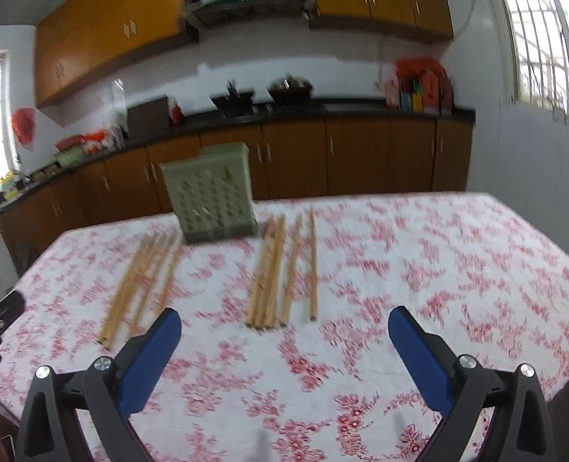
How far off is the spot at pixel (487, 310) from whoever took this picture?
220 mm
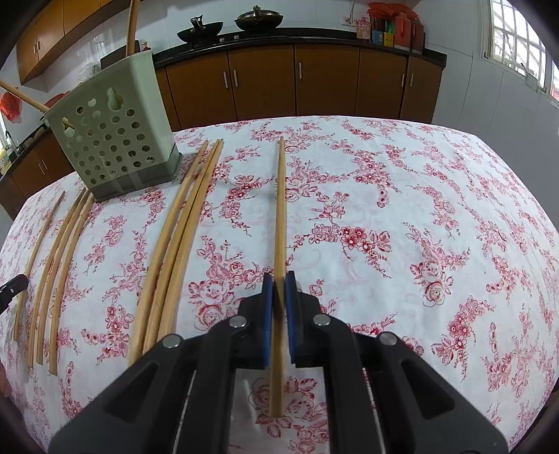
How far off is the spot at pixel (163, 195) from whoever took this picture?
197 mm
